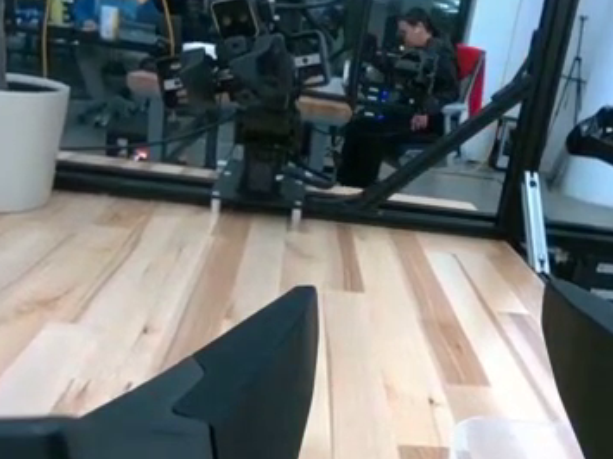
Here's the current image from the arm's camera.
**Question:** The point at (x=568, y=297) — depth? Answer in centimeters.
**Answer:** Roughly 9.1 cm.

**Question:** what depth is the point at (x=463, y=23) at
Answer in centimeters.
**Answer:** Roughly 379.7 cm.

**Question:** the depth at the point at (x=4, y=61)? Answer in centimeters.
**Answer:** Roughly 65.9 cm.

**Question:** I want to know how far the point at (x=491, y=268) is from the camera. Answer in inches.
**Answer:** Roughly 26.8 in.

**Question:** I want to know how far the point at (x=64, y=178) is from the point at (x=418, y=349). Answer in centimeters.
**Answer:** Roughly 51.3 cm.

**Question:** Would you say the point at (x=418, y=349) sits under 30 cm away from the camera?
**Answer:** No.

